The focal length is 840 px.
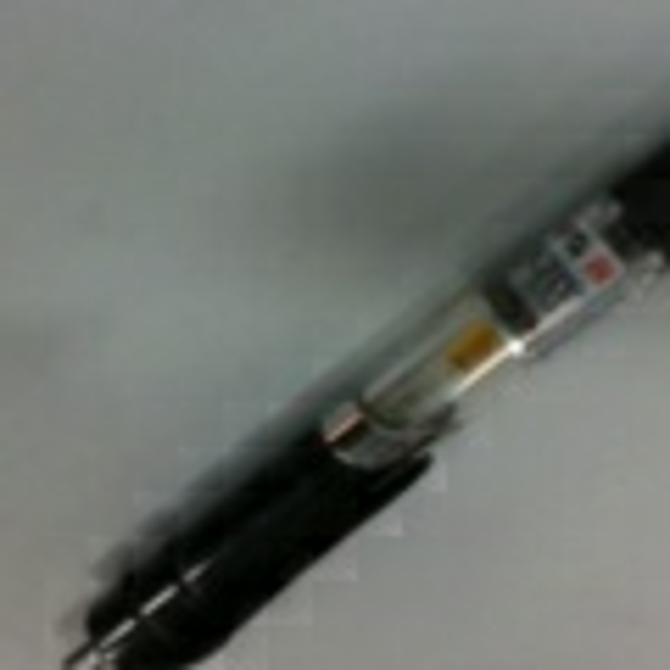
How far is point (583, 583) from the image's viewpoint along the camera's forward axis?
0.122 m

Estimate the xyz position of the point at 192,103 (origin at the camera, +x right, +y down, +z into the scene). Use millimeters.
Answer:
(-20, -30, 100)

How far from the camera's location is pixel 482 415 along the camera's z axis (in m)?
0.113

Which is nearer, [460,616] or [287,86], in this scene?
[287,86]

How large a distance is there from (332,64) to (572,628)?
0.085 meters

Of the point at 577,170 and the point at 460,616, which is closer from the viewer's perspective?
the point at 577,170

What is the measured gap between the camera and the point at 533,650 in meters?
0.126

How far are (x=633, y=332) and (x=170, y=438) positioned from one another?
0.205 feet

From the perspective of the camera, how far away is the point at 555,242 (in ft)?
0.320

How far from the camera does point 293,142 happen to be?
0.332 ft

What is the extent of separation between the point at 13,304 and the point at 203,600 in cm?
4.6

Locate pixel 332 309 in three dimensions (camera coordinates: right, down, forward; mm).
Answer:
(-4, -7, 108)

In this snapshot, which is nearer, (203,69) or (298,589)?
(203,69)

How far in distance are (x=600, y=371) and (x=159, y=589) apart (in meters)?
0.065

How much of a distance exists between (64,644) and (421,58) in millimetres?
96

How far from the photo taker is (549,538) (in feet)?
0.391

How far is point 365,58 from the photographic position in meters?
0.097

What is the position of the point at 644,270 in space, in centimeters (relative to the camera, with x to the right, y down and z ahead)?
(3.2, -1.0, 9.6)

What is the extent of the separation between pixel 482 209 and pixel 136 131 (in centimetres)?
4.3

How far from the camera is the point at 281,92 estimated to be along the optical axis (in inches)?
3.91

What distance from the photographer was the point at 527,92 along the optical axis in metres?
0.099
